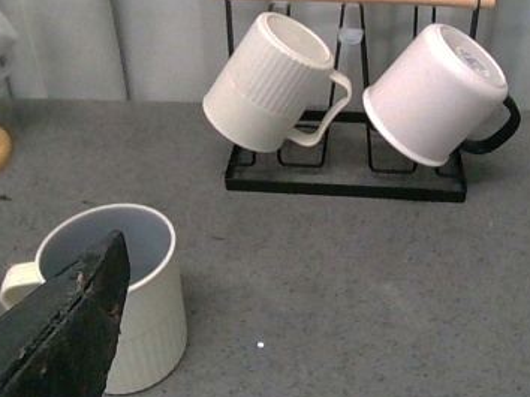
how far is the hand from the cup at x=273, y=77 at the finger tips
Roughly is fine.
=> Around 0.39 m
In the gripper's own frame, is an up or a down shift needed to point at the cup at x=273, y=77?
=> Down
